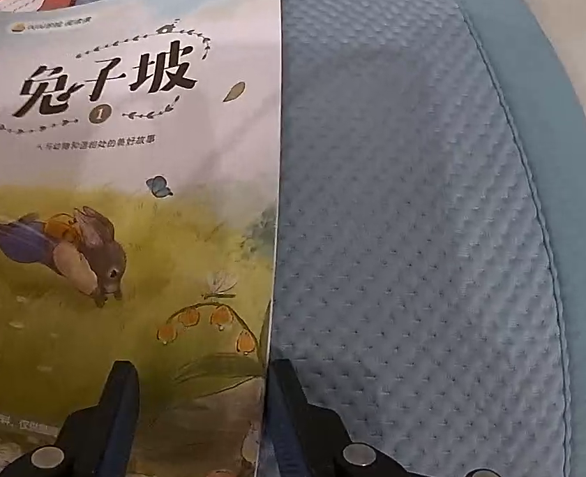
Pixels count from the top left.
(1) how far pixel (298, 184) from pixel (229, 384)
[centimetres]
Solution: around 6.6 cm
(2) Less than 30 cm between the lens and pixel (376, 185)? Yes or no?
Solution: yes
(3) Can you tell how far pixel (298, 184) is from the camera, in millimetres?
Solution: around 139 mm
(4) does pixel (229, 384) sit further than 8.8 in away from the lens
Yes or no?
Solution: no
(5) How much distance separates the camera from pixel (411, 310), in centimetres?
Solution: around 12.1 cm
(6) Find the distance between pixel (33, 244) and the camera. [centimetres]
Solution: around 12.9 cm
